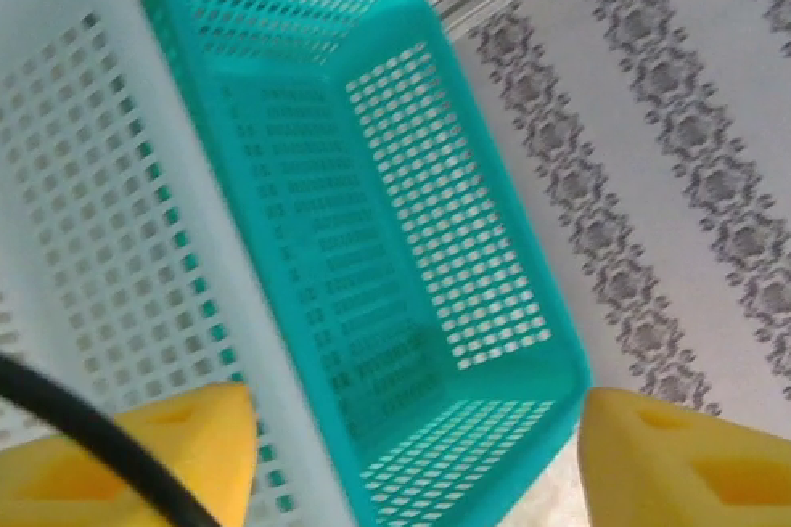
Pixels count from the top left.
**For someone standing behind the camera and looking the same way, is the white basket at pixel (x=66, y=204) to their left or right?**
left

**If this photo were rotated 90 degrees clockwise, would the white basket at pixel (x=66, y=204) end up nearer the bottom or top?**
top

